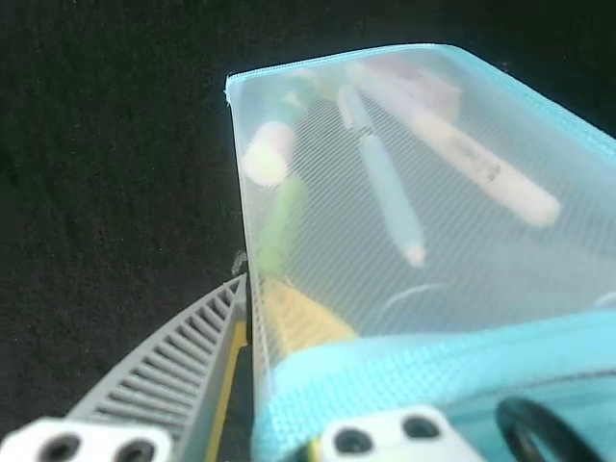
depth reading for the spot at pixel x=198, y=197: 25 centimeters
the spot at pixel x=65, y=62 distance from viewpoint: 24 centimeters
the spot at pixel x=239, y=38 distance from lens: 24 centimeters
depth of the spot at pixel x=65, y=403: 27 centimeters
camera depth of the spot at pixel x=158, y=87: 25 centimeters
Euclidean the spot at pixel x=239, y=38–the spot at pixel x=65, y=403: 24 centimeters
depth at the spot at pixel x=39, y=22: 24 centimeters
